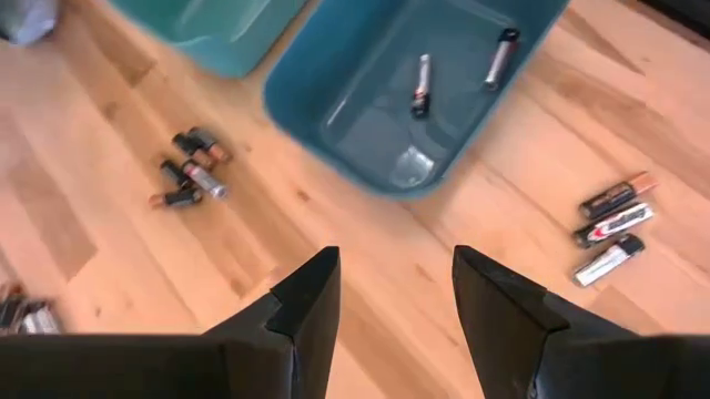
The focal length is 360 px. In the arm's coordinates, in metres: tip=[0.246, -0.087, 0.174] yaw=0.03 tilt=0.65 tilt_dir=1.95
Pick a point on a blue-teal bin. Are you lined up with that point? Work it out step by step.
Blue-teal bin: at (341, 83)
Going straight down, the gripper lands at: (431, 282)
Offset right in the image: about -0.070 m
Offset up in the image: about 0.173 m
Image right, in the arm's axes = (cos(yaw), sin(yaw)) = (cos(0.03), sin(0.03)) = (1.000, 0.030)
Image up, in the arm's axes = (-sin(yaw), cos(yaw)) = (-0.030, 1.000)
Move = offset right * image right + offset up * image up = -0.070 * (1.000, 0.030) + 0.173 * (-0.030, 1.000) = (-0.075, 0.171) m
New position = tip + move = (0.246, -0.087) + (-0.075, 0.171) = (0.171, 0.084) m
Length of the move = sqrt((-0.075)^2 + 0.171^2) = 0.187 m
Lined up (within 0.02 m)? 0.187 >= 0.02, so no
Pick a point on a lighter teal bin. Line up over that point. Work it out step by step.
Lighter teal bin: at (189, 29)
Going straight down, the gripper lands at: (431, 282)
Offset right in the image: about -0.243 m
Offset up in the image: about 0.268 m
Image right, in the arm's axes = (cos(yaw), sin(yaw)) = (cos(0.03), sin(0.03)) = (1.000, 0.030)
Image up, in the arm's axes = (-sin(yaw), cos(yaw)) = (-0.030, 1.000)
Move = offset right * image right + offset up * image up = -0.243 * (1.000, 0.030) + 0.268 * (-0.030, 1.000) = (-0.251, 0.261) m
New position = tip + move = (0.246, -0.087) + (-0.251, 0.261) = (-0.005, 0.174) m
Length of the move = sqrt((-0.251)^2 + 0.261^2) = 0.362 m
Lined up already (within 0.02 m)? 0.362 >= 0.02, so no
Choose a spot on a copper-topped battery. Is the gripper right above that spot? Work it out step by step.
Copper-topped battery: at (605, 203)
Going straight down, the gripper lands at: (431, 282)
Offset right in the image: about 0.125 m
Offset up in the image: about 0.053 m
Image right, in the arm's axes = (cos(yaw), sin(yaw)) = (cos(0.03), sin(0.03)) = (1.000, 0.030)
Image up, in the arm's axes = (-sin(yaw), cos(yaw)) = (-0.030, 1.000)
Move = offset right * image right + offset up * image up = 0.125 * (1.000, 0.030) + 0.053 * (-0.030, 1.000) = (0.123, 0.057) m
New position = tip + move = (0.246, -0.087) + (0.123, 0.057) = (0.369, -0.030) m
Length of the move = sqrt(0.123^2 + 0.057^2) = 0.136 m
Lined up (within 0.02 m)? 0.136 >= 0.02, so no
